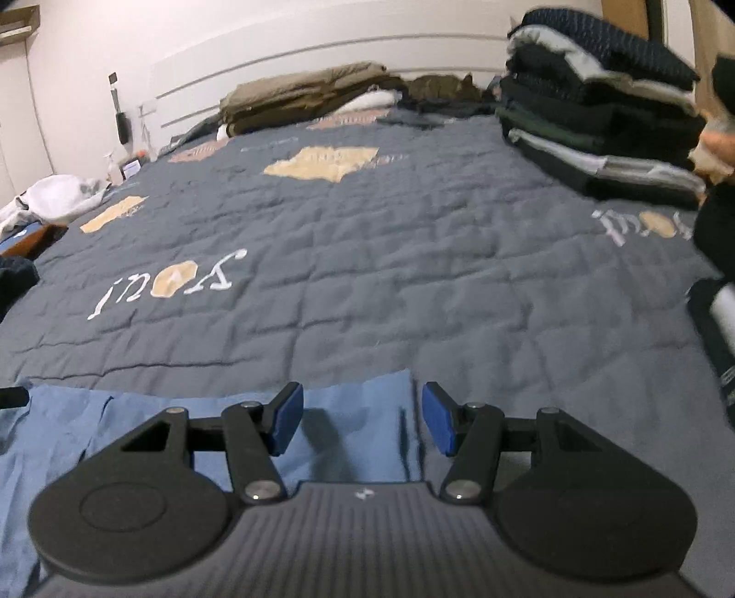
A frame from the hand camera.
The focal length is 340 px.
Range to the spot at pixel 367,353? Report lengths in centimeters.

21.0cm.

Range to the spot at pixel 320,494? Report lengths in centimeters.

5.6cm.

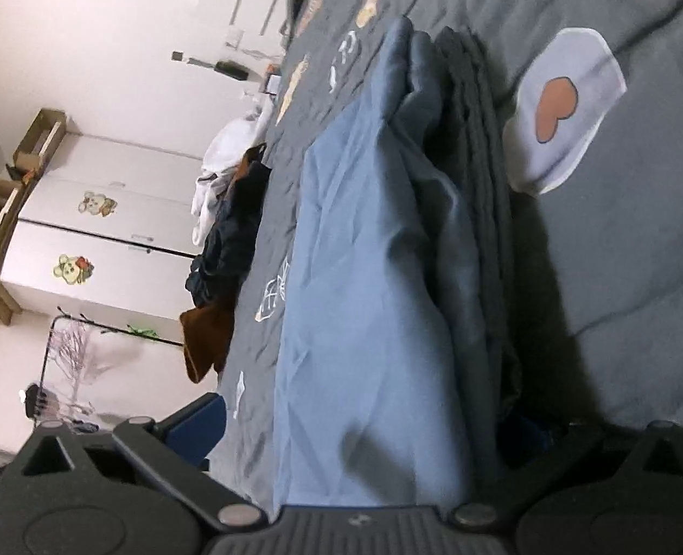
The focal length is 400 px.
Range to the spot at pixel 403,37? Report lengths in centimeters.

18.8cm.

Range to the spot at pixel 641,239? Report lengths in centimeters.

8.4cm.

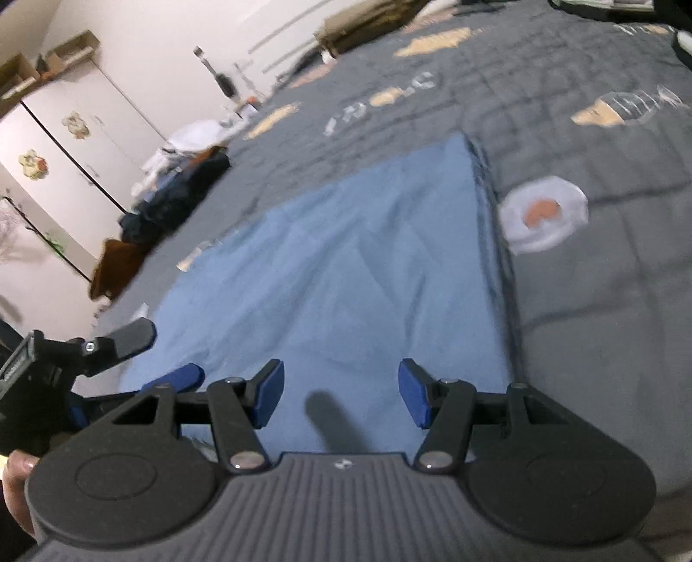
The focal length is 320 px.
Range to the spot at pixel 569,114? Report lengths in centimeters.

20.5cm.

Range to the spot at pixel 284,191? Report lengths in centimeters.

41.3cm.

